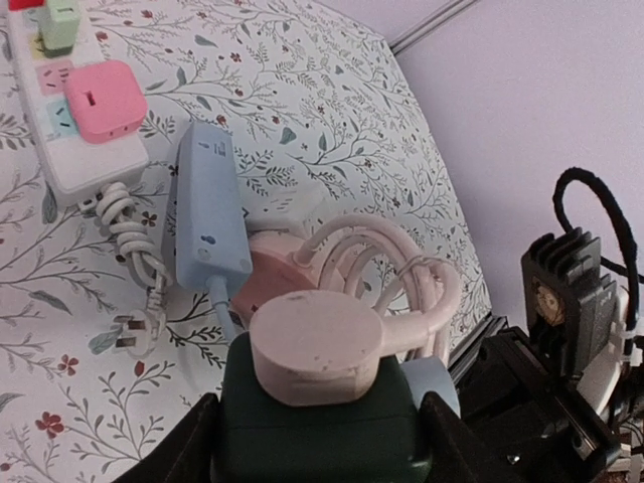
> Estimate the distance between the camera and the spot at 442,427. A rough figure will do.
73 mm or so.
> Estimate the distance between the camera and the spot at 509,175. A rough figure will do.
671 mm or so.
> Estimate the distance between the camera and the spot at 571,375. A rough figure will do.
102 mm or so.
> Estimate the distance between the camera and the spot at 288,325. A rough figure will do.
88 mm or so.
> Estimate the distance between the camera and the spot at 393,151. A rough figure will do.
573 mm or so.
